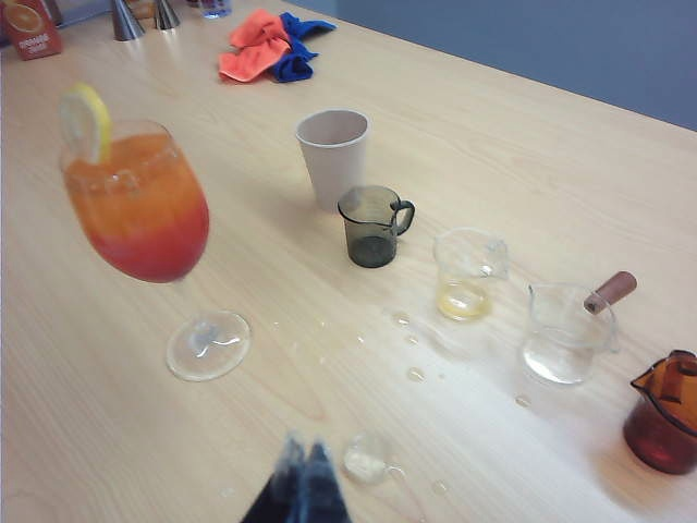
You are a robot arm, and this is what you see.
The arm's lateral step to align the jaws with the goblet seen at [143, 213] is 11.9 centimeters left.
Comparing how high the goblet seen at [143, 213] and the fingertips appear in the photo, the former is higher.
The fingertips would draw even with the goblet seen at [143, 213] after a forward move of 19.8 centimeters.
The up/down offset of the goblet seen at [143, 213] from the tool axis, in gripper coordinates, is 4.7 centimeters down.
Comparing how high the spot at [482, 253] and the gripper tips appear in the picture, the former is higher.
